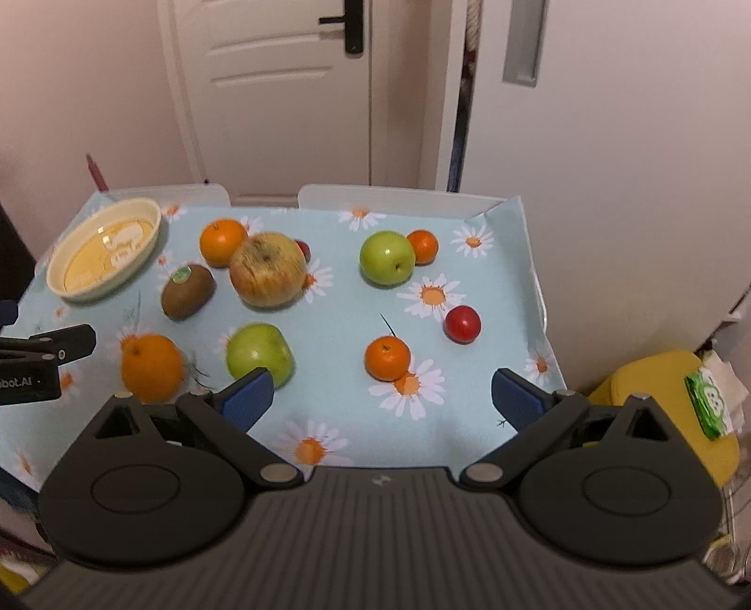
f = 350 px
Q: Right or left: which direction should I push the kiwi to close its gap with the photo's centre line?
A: Right
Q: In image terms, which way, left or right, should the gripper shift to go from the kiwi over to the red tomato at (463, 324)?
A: Right
